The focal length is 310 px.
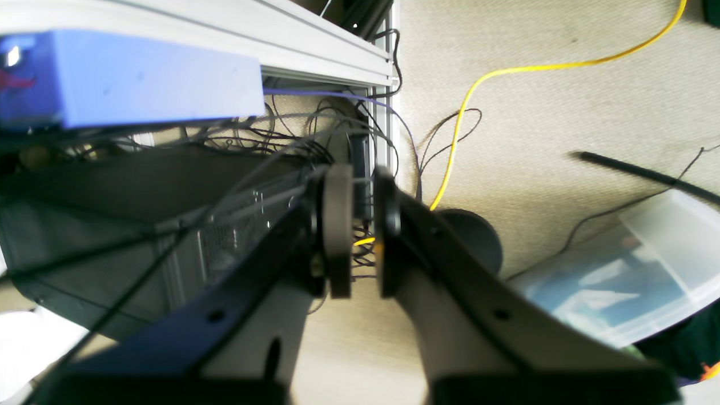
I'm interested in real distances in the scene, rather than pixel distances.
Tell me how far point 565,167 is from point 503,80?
21.6 centimetres

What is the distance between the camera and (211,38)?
20.2cm

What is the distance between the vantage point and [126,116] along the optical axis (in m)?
0.156

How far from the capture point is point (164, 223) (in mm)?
403

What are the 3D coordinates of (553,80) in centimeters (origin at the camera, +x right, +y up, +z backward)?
(37.2, 23.5, -60.0)

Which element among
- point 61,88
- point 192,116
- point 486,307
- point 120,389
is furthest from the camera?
point 192,116

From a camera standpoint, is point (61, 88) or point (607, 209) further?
point (607, 209)

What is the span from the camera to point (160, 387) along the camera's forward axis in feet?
0.127

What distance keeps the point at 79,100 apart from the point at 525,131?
2.264 ft

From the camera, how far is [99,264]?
452 millimetres

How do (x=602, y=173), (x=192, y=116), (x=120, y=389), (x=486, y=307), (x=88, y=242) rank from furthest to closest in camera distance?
1. (x=602, y=173)
2. (x=88, y=242)
3. (x=192, y=116)
4. (x=486, y=307)
5. (x=120, y=389)

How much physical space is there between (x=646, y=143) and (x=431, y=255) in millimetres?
734

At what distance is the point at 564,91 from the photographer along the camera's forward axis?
1.966 ft

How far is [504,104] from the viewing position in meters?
0.639

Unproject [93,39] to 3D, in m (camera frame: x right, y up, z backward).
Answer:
(-0.119, 0.073, -0.138)

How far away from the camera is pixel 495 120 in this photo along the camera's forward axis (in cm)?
65.3

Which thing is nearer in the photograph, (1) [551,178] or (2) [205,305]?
(2) [205,305]

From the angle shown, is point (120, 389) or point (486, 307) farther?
point (486, 307)

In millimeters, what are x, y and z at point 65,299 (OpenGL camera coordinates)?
(-496, -163, -520)

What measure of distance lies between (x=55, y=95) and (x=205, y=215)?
331 millimetres

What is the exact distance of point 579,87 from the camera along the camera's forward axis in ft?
1.935

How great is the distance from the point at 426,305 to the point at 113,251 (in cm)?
50.2

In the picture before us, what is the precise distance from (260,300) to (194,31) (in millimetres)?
194
